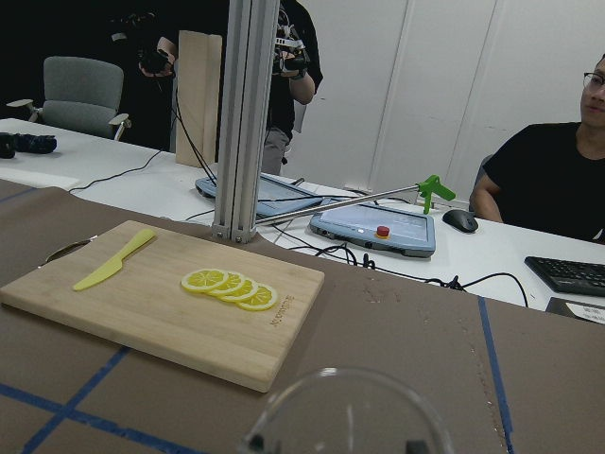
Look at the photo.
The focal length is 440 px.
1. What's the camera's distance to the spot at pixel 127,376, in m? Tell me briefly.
Seen from the camera, the spot at pixel 127,376 lies at a depth of 0.427 m.
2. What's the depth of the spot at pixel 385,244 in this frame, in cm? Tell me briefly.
The spot at pixel 385,244 sits 98.9 cm from the camera.
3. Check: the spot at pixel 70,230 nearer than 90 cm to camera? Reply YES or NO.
YES
